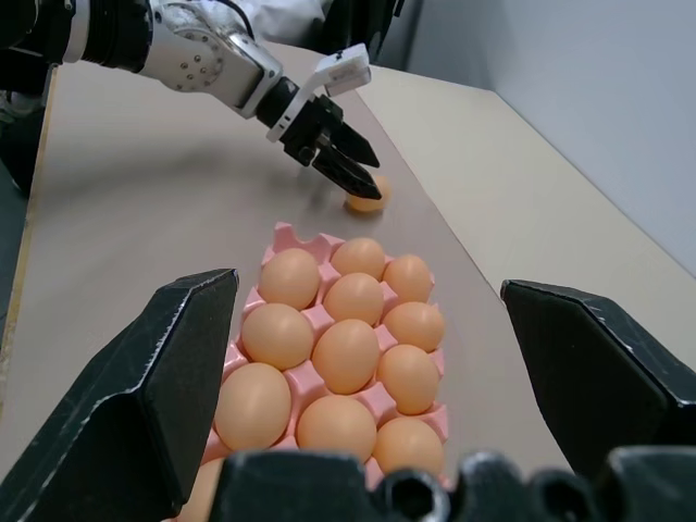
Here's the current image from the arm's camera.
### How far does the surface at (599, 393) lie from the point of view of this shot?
About 6.8 cm

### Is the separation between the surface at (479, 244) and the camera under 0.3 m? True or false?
False

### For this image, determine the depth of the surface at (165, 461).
About 6.3 cm

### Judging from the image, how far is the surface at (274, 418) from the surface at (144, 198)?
About 23.1 cm

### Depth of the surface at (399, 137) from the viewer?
About 60.0 cm

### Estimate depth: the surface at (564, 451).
About 7.8 cm

